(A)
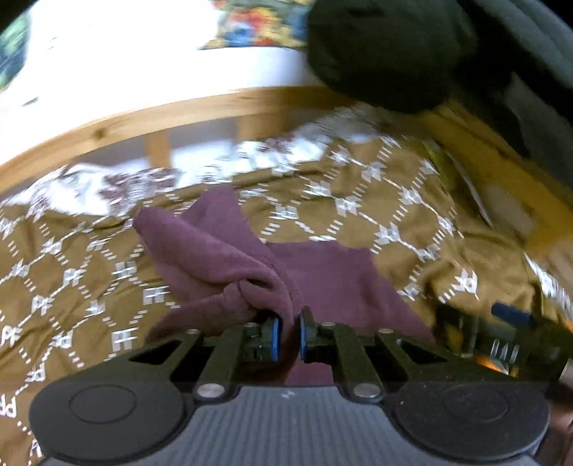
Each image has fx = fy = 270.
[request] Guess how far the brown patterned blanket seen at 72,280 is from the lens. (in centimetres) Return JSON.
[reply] {"answer_cm": 29.8}
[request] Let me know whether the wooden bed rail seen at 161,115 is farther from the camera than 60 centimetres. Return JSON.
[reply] {"answer": false}
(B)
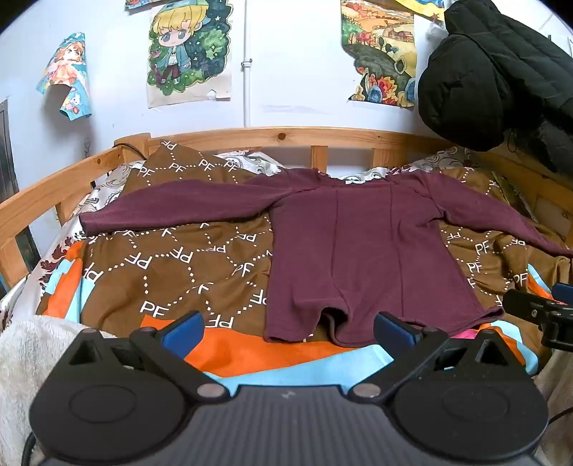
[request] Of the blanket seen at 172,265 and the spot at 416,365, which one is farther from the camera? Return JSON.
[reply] {"answer": "blanket seen at 172,265"}
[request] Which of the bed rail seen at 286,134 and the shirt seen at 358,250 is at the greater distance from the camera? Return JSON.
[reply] {"answer": "bed rail"}
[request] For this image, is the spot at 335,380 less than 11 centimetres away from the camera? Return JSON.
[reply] {"answer": false}
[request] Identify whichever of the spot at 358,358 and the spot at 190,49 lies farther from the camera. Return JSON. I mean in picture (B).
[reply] {"answer": "spot at 190,49"}
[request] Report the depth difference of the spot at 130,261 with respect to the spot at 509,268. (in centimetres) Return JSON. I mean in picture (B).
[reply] {"answer_cm": -6.4}
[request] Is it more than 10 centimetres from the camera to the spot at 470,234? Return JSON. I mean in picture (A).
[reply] {"answer": true}
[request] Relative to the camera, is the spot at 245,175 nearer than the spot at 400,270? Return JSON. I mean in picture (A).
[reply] {"answer": false}
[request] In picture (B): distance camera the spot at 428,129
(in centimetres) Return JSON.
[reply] {"answer_cm": 75.8}
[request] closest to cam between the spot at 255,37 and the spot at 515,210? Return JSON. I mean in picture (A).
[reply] {"answer": "spot at 515,210"}
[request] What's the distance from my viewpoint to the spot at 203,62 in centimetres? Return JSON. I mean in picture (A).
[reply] {"answer_cm": 41.7}
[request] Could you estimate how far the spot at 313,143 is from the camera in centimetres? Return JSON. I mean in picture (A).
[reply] {"answer_cm": 46.1}
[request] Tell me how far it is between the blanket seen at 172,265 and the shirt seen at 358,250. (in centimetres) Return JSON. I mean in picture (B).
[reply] {"answer_cm": 30.7}
